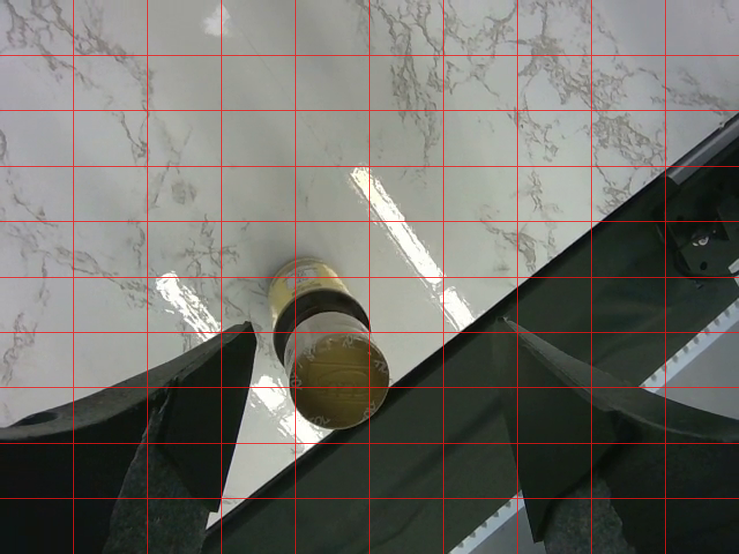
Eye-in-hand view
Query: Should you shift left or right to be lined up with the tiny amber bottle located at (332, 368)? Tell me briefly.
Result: Relative to the gripper, the tiny amber bottle located at (332, 368) is on the left.
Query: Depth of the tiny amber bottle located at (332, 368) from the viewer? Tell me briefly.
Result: The tiny amber bottle located at (332, 368) lies at roughly 123 mm from the camera.
